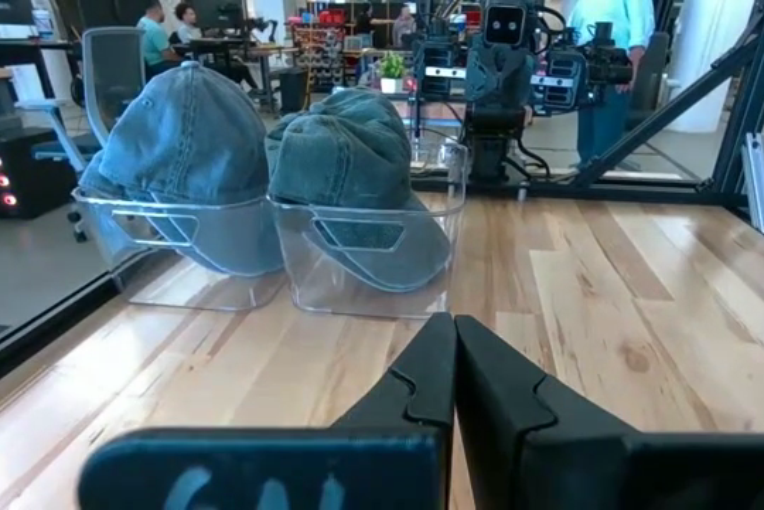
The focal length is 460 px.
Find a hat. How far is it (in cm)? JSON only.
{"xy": [336, 146], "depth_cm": 39.1}
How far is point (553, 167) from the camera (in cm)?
74.8
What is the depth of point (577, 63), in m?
0.518
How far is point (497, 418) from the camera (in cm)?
6.8
